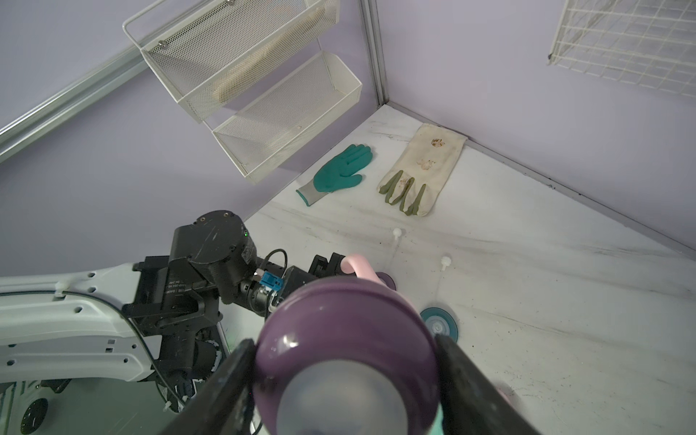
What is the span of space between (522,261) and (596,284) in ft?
0.333

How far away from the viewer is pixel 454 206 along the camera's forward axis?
0.538 metres

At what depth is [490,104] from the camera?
1.742 ft

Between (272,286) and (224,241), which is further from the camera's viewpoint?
(272,286)

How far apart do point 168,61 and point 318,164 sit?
39.8 centimetres

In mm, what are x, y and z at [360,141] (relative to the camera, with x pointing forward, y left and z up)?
(727, -49, 197)

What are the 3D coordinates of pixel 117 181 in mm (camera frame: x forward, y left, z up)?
(506, 470, 60)

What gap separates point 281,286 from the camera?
9.99 inches

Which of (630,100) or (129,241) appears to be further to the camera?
(129,241)

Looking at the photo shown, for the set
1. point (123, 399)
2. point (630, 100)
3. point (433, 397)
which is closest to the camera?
point (433, 397)

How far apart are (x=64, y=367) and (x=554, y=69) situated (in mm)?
825

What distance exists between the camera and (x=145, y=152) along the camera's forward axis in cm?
50.6

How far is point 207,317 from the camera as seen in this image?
10.54 inches

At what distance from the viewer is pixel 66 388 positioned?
0.584 meters

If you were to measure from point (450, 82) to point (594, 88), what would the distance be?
0.870 ft

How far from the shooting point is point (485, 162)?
569mm

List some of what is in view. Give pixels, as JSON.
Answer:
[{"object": "collar", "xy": [345, 330]}]

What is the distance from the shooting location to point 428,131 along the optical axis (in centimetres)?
65.6
